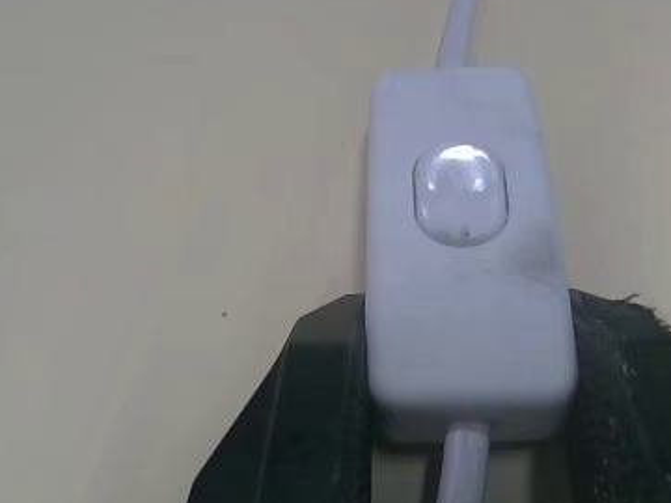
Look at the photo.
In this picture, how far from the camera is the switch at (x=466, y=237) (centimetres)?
8.3 cm, roughly.
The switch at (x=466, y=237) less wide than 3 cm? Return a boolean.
True
